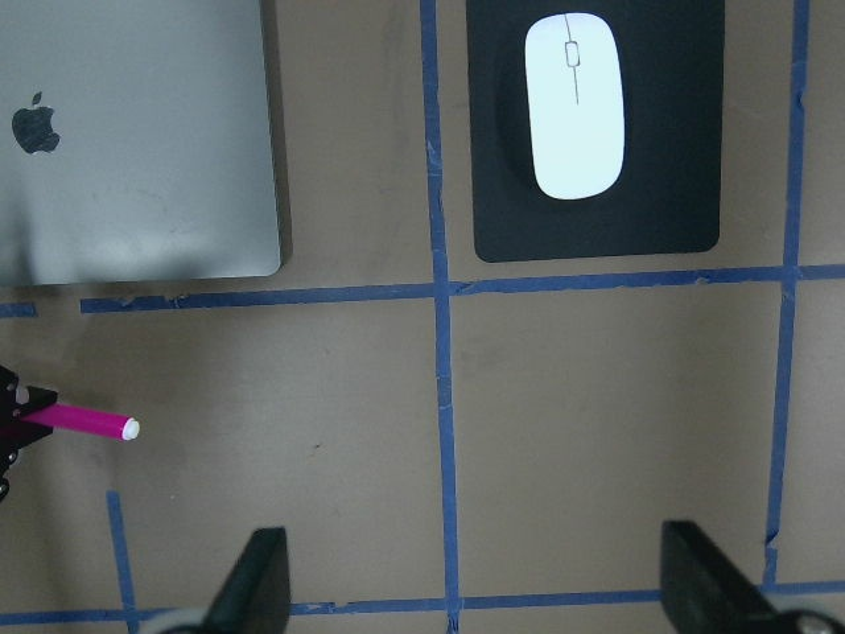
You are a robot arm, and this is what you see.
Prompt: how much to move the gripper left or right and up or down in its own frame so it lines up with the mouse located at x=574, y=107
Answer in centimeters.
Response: 8 cm to the right, 16 cm up

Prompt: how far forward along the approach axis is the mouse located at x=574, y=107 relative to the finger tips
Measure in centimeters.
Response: 24 cm

